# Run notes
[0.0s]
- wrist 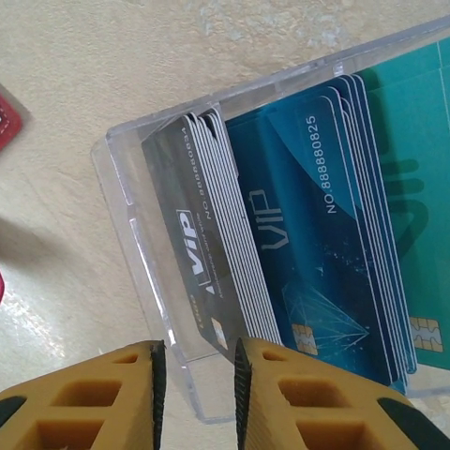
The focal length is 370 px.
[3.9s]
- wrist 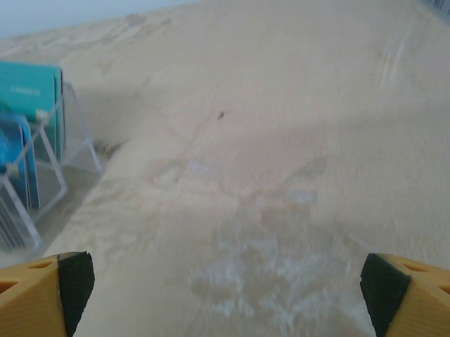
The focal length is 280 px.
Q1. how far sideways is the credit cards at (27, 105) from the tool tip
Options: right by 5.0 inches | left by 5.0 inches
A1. left by 5.0 inches

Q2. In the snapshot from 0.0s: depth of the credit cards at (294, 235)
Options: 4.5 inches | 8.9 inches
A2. 4.5 inches

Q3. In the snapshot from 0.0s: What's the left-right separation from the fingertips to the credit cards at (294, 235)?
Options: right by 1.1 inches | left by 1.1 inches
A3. right by 1.1 inches

